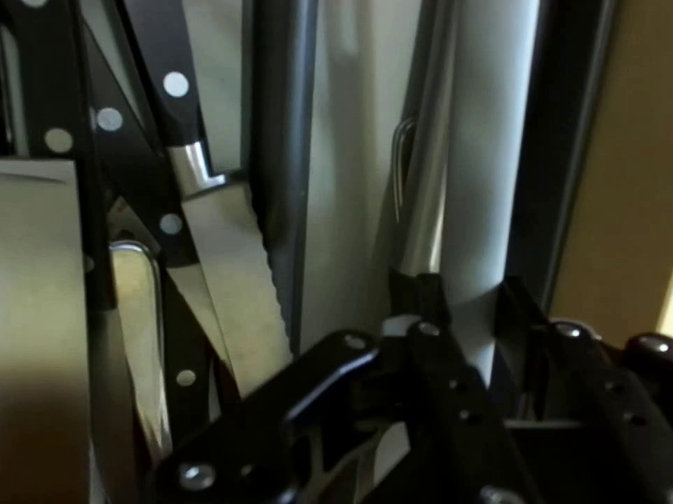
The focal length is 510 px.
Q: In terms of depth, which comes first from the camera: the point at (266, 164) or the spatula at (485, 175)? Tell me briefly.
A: the spatula at (485, 175)
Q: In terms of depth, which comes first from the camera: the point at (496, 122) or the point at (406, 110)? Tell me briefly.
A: the point at (496, 122)
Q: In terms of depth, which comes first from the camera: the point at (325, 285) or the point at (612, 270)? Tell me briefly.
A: the point at (612, 270)
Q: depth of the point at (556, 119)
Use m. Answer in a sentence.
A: Its depth is about 0.205 m.
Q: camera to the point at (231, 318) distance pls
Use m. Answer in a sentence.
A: The point at (231, 318) sits about 0.204 m away.
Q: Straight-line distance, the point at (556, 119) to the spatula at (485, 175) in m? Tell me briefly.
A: ~0.085 m
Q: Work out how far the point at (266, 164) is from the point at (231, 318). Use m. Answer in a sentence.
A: I get 0.061 m.
